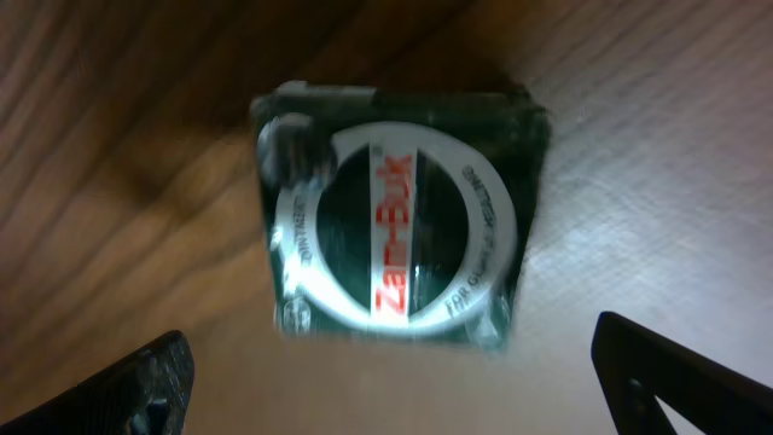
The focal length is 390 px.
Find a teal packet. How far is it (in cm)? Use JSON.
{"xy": [401, 170], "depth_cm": 8.5}
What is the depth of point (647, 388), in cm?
7.3
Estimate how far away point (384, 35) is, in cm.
9.7
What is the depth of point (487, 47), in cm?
9.6
